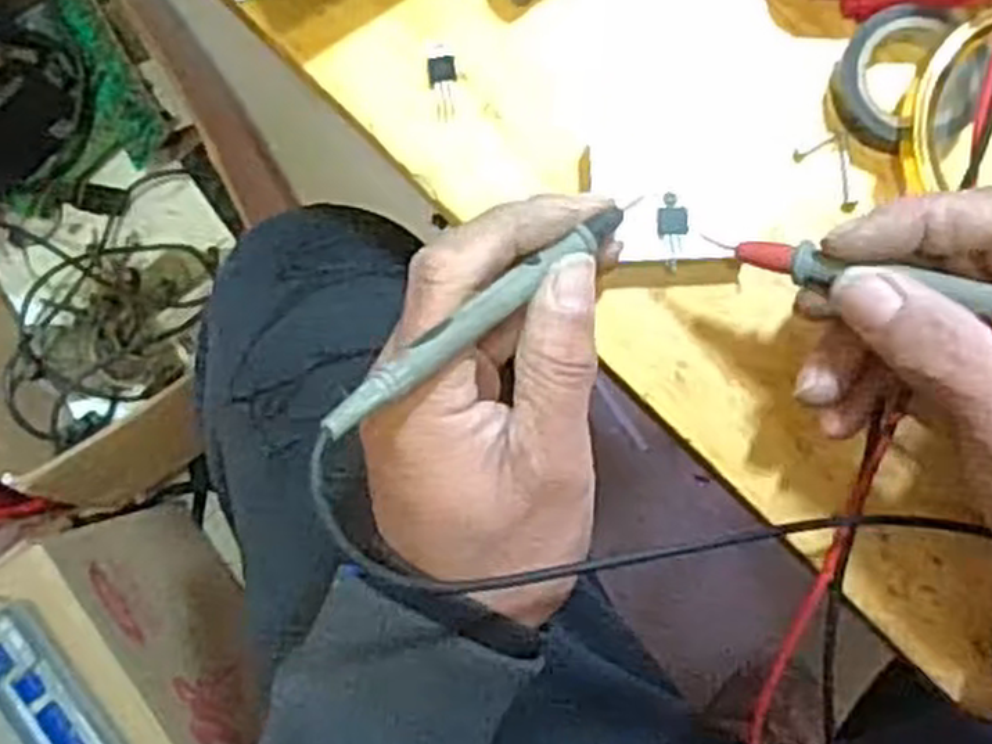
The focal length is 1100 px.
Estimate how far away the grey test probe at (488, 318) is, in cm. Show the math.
Edge pixels: (322, 430), (621, 214)
Real size ≈ 10.8 cm
Size in the image = √((621 - 322)² + (430 - 214)²) = 369 px
Distance from the camera = focal length × real size / size in the image = 1100 × 10.8 / 369 = 32.2 cm
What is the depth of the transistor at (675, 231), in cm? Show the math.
Edge pixels: (673, 193), (673, 260)
Real size ≈ 2.3 cm
Size in the image = 260 - 193 = 67 px
Distance from the camera = focal length × real size / size in the image = 1100 × 2.3 / 67 = 37.8 cm
